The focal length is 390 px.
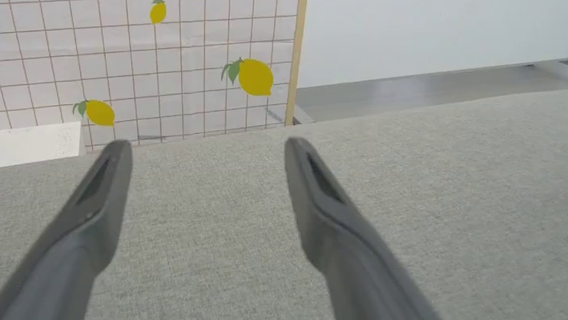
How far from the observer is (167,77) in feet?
2.43

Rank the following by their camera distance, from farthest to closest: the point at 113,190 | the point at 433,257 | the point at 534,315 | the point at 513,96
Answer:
the point at 513,96 → the point at 433,257 → the point at 534,315 → the point at 113,190

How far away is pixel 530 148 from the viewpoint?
0.35 m

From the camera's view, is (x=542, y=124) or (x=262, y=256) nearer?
(x=262, y=256)

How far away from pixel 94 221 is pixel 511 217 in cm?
25.2

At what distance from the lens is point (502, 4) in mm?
1275

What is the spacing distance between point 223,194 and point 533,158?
23.8 centimetres

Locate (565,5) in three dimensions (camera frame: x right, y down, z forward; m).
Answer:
(0.893, -0.501, 1.397)

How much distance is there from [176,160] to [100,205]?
209 millimetres

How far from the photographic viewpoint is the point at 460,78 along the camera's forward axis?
139.6 centimetres

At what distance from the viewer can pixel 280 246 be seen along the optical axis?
8.39 inches

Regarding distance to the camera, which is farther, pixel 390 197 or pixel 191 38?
pixel 191 38

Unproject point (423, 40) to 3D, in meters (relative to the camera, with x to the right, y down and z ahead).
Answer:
(0.398, -0.351, 1.217)

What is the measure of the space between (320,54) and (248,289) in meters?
0.97

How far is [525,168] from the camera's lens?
1.036 feet

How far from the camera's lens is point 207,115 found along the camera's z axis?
829mm

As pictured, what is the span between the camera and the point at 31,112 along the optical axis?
25.80 inches

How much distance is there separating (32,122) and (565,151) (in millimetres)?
765

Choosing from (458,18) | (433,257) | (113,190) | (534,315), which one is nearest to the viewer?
(113,190)

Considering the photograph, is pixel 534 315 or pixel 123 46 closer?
pixel 534 315

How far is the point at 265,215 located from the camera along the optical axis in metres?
0.23

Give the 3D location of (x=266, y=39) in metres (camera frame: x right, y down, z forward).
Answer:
(-0.035, -0.246, 0.790)

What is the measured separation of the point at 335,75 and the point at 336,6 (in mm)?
198
